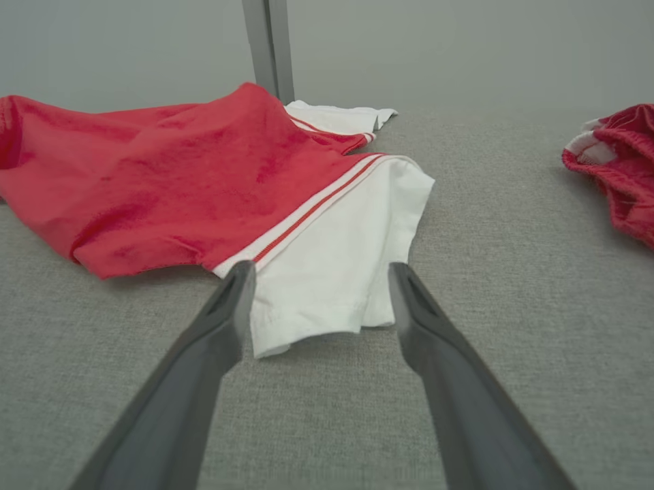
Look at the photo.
1. Guess how far the shirt at (159,176) is from the lens.
a: 208 mm
b: 97 mm
c: 45 mm
a
2. In this picture, how far from the camera is the surface at (120,371)?
a: 352 mm
b: 157 mm
c: 235 mm
d: 528 mm
b
3. The shirt at (159,176) from the surface at (1,326), distance?
a: 124 mm
b: 40 mm
c: 58 mm
d: 85 mm
a
4. The surface at (1,326) closer than 410 mm to the lens?
a: No
b: Yes
b
